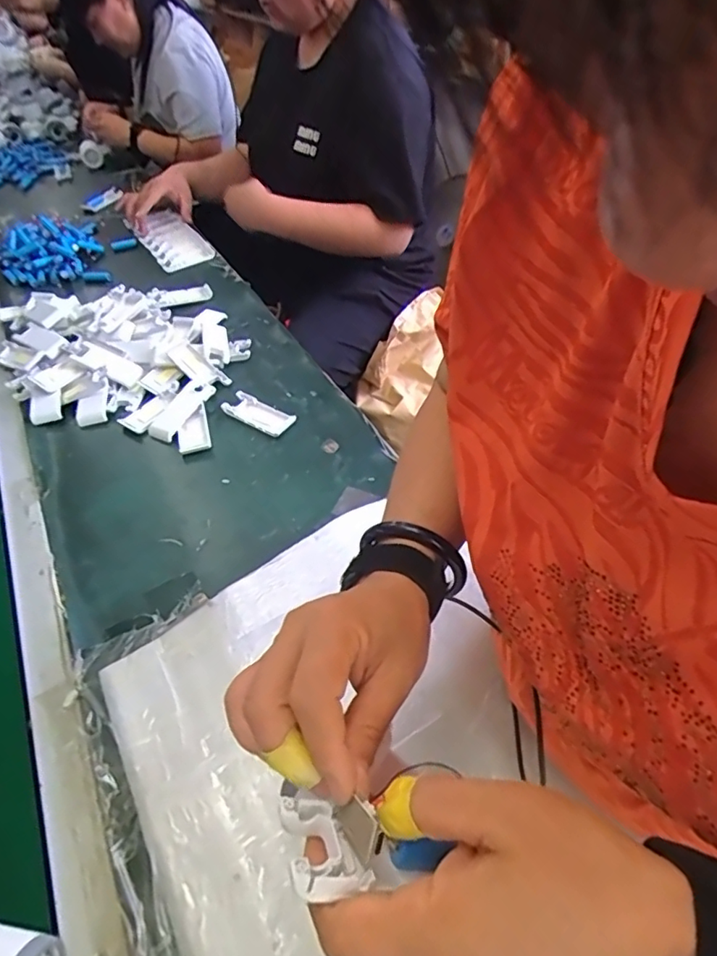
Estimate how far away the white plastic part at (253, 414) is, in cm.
76.2
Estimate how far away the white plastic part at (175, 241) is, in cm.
114.9
